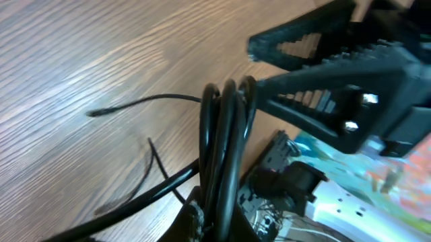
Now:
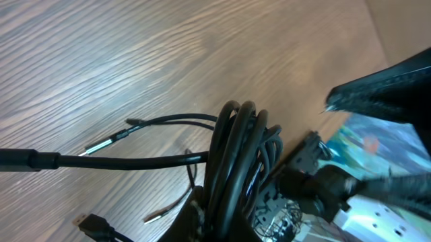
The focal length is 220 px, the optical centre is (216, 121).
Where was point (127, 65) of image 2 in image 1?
[87, 82]
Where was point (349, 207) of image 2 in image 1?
[315, 197]
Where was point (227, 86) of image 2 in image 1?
[193, 94]
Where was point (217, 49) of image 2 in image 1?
[179, 59]
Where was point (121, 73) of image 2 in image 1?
[81, 91]
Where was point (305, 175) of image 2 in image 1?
[275, 174]
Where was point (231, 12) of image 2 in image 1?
[191, 22]
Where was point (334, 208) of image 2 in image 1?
[302, 202]
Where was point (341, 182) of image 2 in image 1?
[306, 177]
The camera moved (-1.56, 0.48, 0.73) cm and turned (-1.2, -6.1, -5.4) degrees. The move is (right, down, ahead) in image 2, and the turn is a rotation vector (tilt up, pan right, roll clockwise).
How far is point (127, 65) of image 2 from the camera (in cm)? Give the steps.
In image 1: (87, 82)
Lens distortion: small
With the camera's turn undone = (87, 82) rotated by (1.2, 6.1, 5.4) degrees = (120, 69)
Disparity in x = 120 − 127 = -7 px, too small to triangulate
Depth by eye ≈ 36.1 cm
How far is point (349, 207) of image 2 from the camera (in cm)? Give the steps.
In image 1: (315, 197)
Lens distortion: small
With the camera's turn undone = (315, 197) rotated by (1.2, 6.1, 5.4) degrees = (336, 206)
Disparity in x = 336 − 349 = -13 px
Pixels from centre = 336 − 216 = 120 px
Depth = (focal length × move right − pixels from centre × move ahead) ÷ disparity = (220 × (-1.56) − 120 × 0.73) ÷ (-13) = (-343.2 − 87.6) ÷ (-13) = -430.8 ÷ (-13) = 33.1 cm
